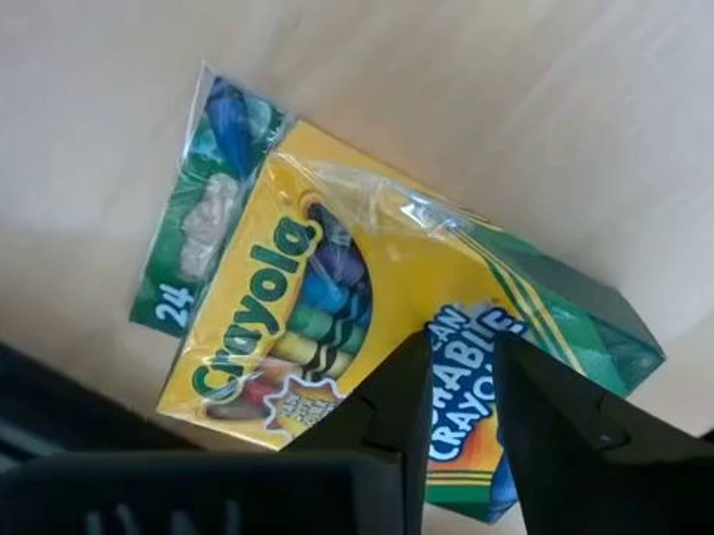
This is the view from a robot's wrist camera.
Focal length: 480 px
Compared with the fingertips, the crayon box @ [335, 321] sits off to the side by 2.8 cm left.
